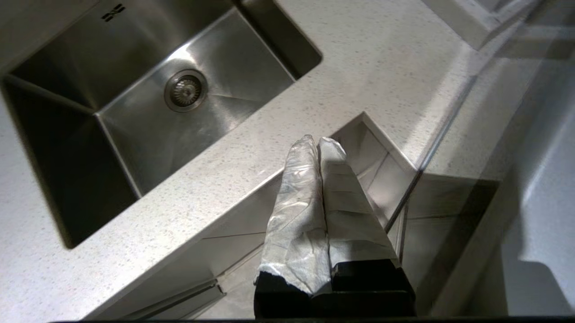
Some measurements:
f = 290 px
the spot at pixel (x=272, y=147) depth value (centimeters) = 42.7
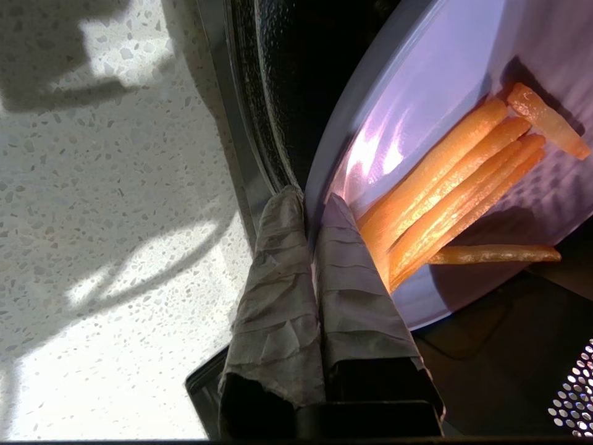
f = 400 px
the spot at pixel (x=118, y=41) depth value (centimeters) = 14.2
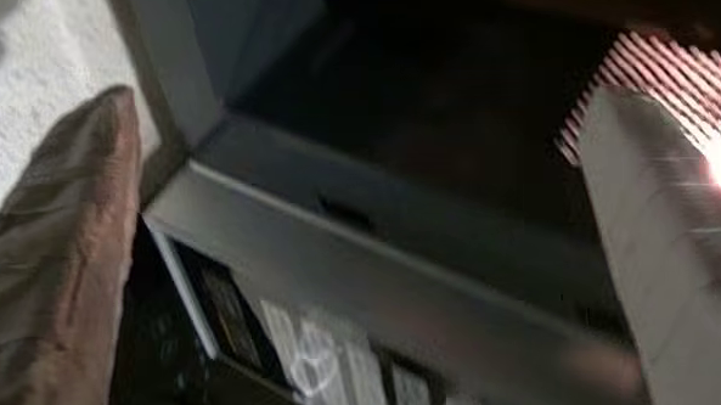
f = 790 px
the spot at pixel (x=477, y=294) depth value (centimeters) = 27.4
